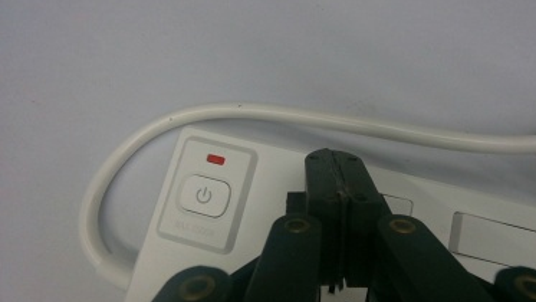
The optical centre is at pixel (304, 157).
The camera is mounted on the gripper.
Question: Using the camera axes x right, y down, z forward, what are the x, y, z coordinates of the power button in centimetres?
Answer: (-3.5, 1.2, 11.2)

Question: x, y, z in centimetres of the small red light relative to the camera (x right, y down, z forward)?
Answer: (-3.2, 0.1, 11.4)

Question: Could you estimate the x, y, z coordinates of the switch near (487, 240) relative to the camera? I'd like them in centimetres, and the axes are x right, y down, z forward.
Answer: (6.1, 2.8, 10.3)

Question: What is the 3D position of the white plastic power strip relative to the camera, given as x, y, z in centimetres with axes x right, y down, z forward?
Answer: (-2.6, 0.7, 11.3)

